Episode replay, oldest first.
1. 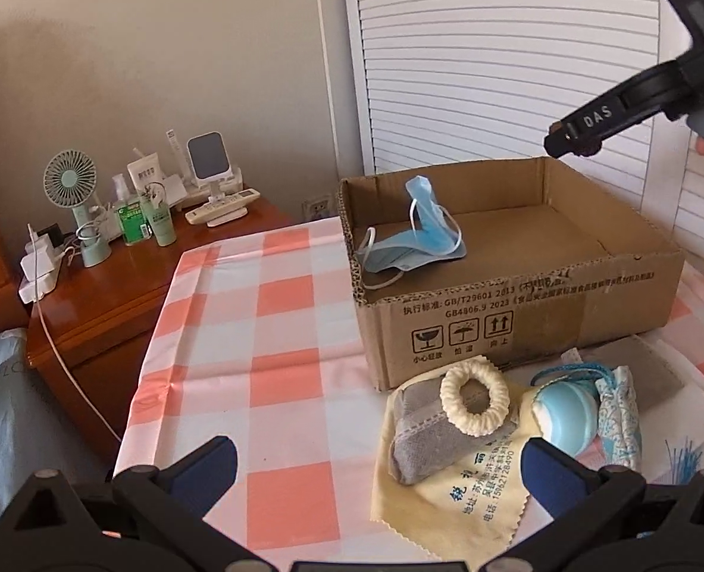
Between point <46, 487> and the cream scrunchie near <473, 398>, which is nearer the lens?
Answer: point <46, 487>
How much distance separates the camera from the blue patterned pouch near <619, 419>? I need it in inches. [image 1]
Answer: 7.9 inches
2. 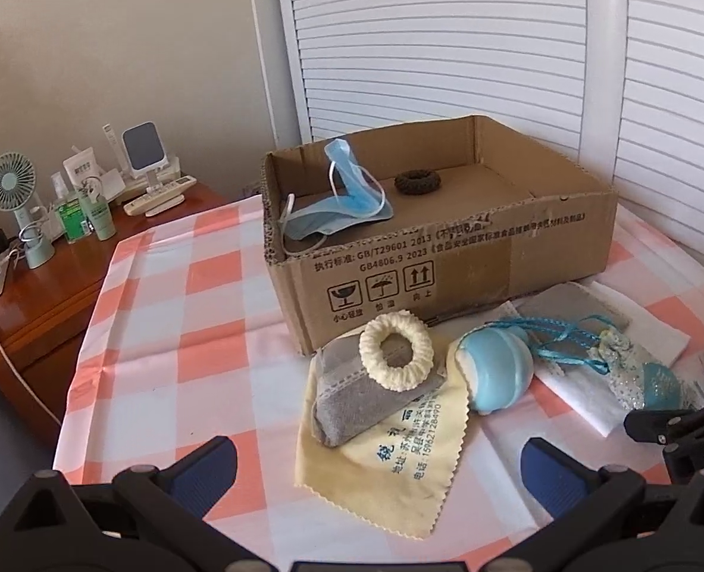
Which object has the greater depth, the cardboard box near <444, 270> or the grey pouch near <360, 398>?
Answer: the cardboard box
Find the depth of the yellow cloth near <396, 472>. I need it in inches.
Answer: 8.7 inches
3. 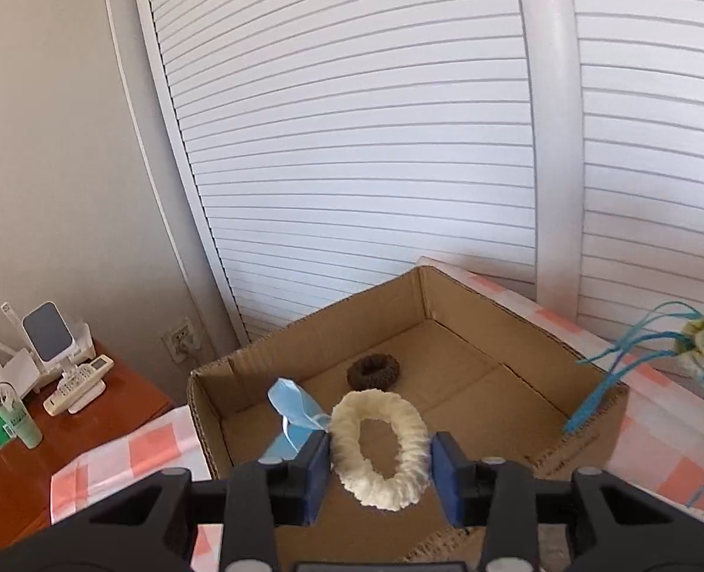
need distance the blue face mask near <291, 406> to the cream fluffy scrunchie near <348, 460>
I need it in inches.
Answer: 5.8 inches
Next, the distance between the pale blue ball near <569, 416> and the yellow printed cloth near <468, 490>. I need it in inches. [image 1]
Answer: 2.8 inches
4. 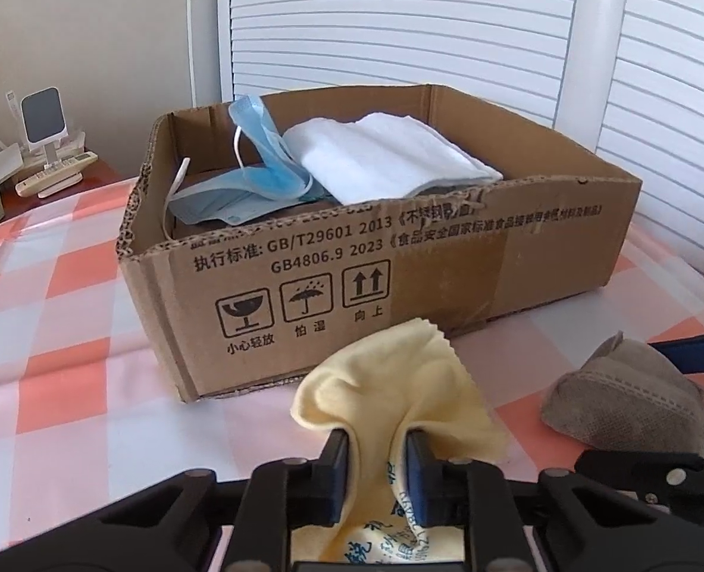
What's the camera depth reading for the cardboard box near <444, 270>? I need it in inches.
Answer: 7.4 inches
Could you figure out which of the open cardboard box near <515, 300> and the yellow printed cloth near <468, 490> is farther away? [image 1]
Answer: the open cardboard box
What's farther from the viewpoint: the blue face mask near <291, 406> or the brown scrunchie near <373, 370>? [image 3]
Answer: the brown scrunchie
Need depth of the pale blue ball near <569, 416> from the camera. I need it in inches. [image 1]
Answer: 8.5 inches
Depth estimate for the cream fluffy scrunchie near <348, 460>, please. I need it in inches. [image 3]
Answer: 5.5 inches
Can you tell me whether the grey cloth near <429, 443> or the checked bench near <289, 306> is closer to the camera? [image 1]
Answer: the grey cloth
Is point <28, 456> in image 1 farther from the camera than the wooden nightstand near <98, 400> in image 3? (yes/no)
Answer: no
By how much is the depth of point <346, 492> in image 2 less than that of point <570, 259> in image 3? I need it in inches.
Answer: 9.0 inches
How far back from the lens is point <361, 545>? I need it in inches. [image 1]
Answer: 8.4 inches
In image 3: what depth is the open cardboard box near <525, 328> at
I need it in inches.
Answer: 12.8 inches
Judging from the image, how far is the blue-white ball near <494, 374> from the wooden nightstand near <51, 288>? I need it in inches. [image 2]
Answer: 25.9 inches
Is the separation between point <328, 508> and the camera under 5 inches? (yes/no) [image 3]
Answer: no
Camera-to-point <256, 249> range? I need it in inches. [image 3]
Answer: 34.7 inches
